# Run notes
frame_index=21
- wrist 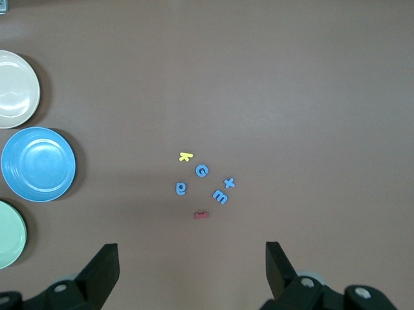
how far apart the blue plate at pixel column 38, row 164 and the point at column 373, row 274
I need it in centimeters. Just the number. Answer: 95.5
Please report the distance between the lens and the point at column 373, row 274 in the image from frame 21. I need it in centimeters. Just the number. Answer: 67.1
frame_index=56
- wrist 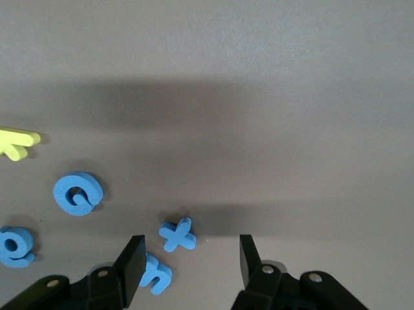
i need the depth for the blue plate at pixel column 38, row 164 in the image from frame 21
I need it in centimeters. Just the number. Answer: 67.0
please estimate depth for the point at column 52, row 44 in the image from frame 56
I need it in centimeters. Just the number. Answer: 15.4
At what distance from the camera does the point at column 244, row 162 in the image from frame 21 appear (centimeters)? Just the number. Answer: 65.8
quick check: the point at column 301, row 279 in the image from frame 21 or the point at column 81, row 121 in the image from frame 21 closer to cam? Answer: point at column 301, row 279 in the image from frame 21
